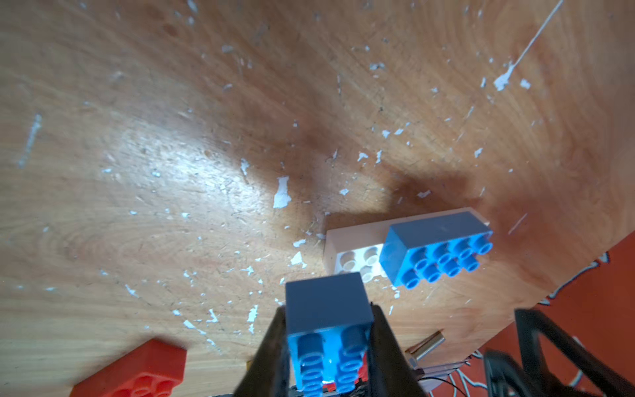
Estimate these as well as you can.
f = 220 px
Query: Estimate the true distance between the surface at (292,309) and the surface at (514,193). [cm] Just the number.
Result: 21.8
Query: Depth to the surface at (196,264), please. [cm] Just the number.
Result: 12.8
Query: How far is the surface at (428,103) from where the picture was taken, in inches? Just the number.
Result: 4.7
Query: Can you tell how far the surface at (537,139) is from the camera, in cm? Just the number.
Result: 16.6
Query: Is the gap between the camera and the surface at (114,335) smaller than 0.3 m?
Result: Yes
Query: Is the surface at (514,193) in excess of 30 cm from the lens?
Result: No
